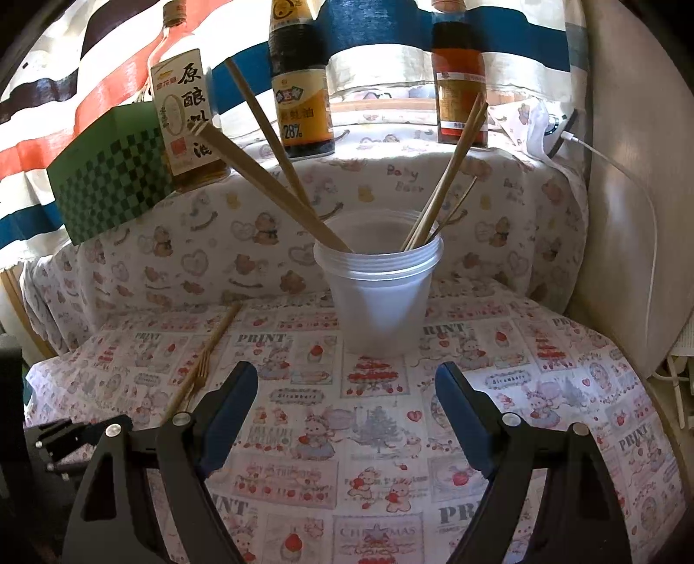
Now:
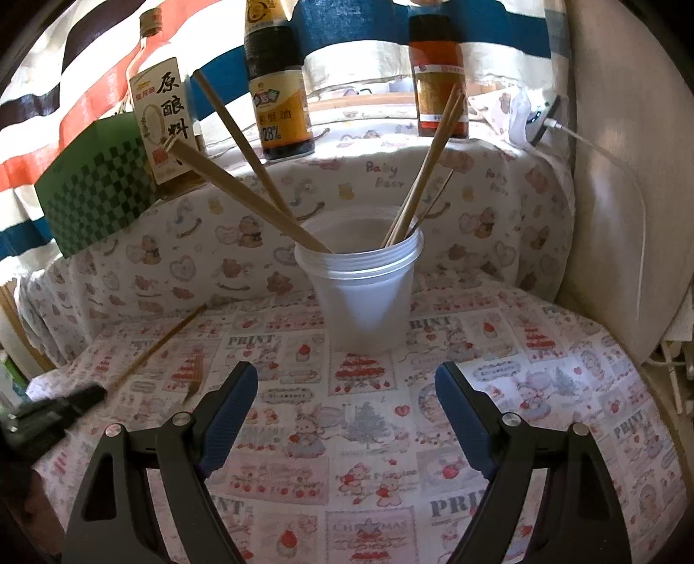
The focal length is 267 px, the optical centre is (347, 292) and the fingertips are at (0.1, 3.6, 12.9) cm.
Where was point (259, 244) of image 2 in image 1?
[274, 241]
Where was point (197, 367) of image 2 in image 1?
[203, 363]
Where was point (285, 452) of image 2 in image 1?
[294, 453]
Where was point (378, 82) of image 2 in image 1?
[402, 86]
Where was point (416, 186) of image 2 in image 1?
[438, 192]
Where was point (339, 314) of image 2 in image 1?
[356, 316]
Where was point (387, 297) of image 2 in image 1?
[405, 301]
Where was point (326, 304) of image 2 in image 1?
[343, 305]
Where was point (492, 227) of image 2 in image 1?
[507, 236]
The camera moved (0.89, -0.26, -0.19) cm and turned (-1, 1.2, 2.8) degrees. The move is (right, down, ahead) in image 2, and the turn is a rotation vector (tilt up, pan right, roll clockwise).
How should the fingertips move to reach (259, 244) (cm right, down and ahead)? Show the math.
In image 1: (274, 241)
Lens distortion: small
With the camera's turn undone = (274, 241) rotated by (1, -1.2, -2.8) degrees = (265, 240)
Disparity in x = 265 − 259 = 6 px, too small to triangulate
Estimated depth ≈ 26.7 cm
Right of the camera ≈ -9.3 cm
Down from the camera ≈ -5.1 cm
Offset = (right, down, depth) − fingertips = (-9.3, -5.1, 26.7) − (0.1, 3.6, 12.9) = (-9.4, -8.7, 13.8) cm
Between the fingers? no
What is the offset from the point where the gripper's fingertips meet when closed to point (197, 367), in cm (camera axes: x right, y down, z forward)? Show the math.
In image 1: (203, 363)
Lens distortion: too large to triangulate
Estimated depth ≈ 23.5 cm
Right of the camera ≈ -15.4 cm
Down from the camera ≈ 7.6 cm
Offset = (right, down, depth) − fingertips = (-15.4, 7.6, 23.5) − (0.1, 3.6, 12.9) = (-15.5, 4.0, 10.6) cm
Between the fingers? no
